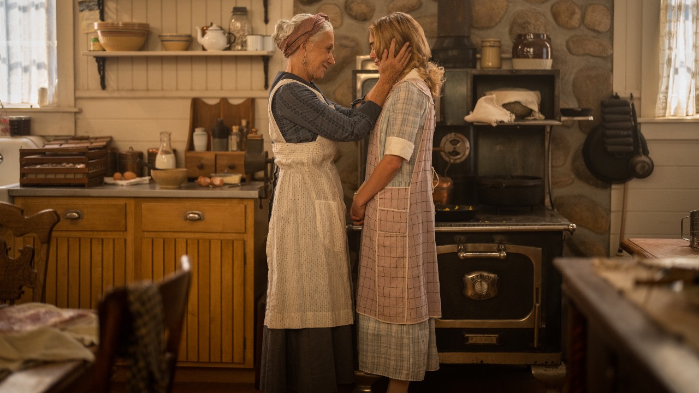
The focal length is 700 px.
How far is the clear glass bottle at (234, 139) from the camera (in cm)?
372.5
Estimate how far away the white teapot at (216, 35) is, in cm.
366.6
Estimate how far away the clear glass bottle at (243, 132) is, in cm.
375.8
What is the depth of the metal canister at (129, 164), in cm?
378.1
